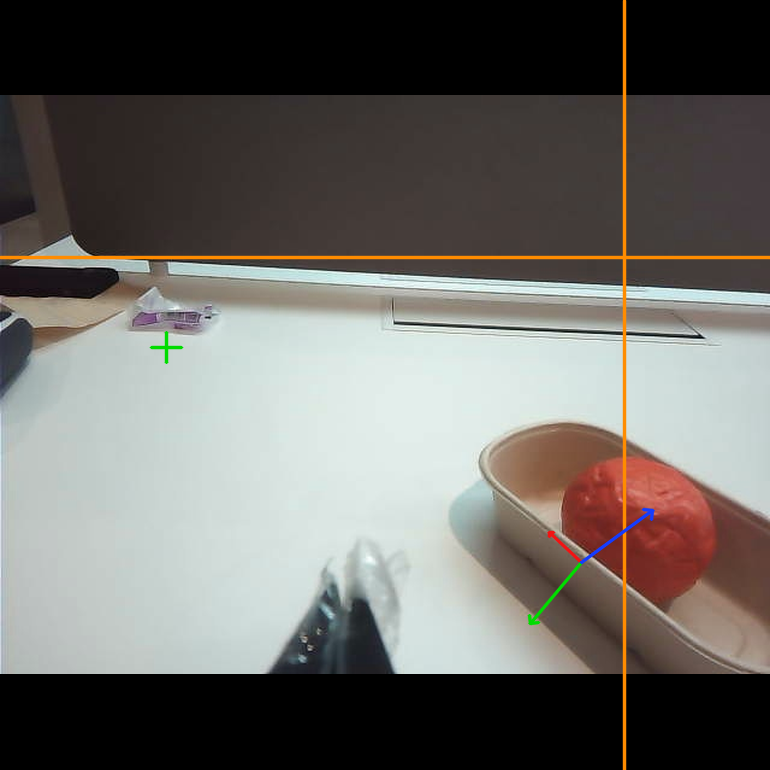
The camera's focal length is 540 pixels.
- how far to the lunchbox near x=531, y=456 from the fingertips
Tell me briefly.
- Something like 0.286 meters.
